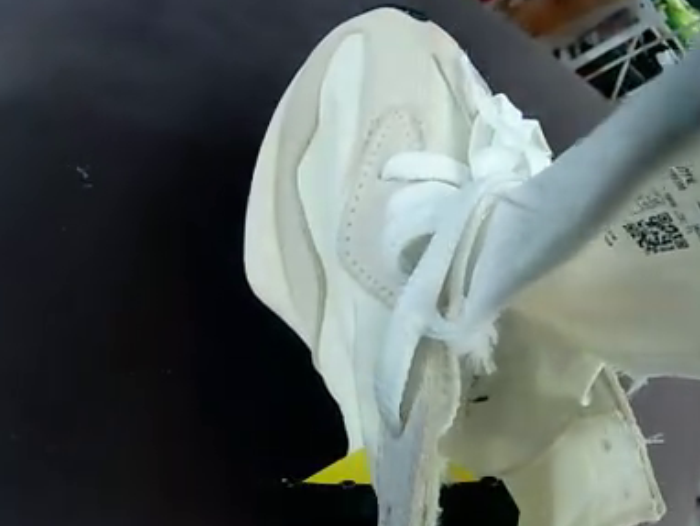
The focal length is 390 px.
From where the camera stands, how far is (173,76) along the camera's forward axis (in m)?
0.211

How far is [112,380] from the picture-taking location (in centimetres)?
17.0

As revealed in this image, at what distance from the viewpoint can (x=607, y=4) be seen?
125.4 centimetres

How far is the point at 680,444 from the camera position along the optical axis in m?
0.361

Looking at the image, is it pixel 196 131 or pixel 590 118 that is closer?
pixel 196 131

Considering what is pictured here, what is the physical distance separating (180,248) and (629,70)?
2155 mm

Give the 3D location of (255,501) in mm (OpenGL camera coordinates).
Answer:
(-56, -130, -182)

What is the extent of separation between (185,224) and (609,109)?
529mm

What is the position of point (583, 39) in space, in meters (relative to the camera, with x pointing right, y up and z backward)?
(1.177, 1.225, -1.524)

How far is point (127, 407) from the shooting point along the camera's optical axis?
169mm

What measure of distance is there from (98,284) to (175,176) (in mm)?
74

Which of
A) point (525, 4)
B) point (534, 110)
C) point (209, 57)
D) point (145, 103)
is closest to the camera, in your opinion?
point (145, 103)

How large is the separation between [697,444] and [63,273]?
2.644ft

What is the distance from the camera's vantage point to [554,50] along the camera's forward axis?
66.69 inches

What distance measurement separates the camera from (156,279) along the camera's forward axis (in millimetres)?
189

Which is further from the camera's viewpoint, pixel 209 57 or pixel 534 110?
pixel 534 110

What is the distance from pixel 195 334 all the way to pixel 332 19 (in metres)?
0.251

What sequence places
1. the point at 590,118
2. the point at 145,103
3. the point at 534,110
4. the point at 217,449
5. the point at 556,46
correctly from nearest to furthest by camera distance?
the point at 217,449 → the point at 145,103 → the point at 534,110 → the point at 590,118 → the point at 556,46

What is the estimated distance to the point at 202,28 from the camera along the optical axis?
225 millimetres

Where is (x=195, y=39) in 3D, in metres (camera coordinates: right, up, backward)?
(-0.111, 0.155, -0.221)

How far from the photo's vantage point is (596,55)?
1.467 m

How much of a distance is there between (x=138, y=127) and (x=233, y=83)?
6.7 cm

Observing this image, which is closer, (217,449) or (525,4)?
(217,449)
